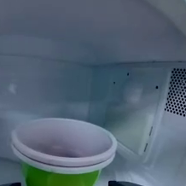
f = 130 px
[request] Tell me how far into the scene pixel (21, 89) sits, measured from the camera. I need it in cm.
[reply] 27 cm, roughly.
[request] what is distance of the cup at (64, 169) to the camera
I need it in cm.
[reply] I'd estimate 6 cm.
[request] I'd like the distance from the camera to pixel (61, 86). I need it in cm.
[reply] Around 31 cm.
[request] What's the distance to pixel (20, 74) from the camera position in cm?
[reply] 26 cm.
